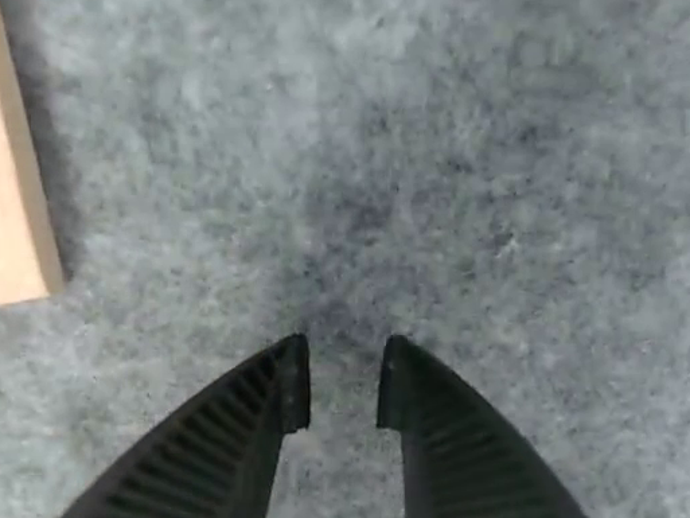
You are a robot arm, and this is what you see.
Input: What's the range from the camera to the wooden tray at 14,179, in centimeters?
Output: About 11.1 centimeters.
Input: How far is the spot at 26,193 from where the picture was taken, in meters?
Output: Estimated at 0.113 meters.
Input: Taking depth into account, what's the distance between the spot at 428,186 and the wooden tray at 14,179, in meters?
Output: Just about 0.077 meters.
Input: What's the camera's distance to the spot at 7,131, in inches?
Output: 4.3 inches, roughly.
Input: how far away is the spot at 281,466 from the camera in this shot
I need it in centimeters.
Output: 13.3 centimeters or so.
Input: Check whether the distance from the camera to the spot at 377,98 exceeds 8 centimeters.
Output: yes
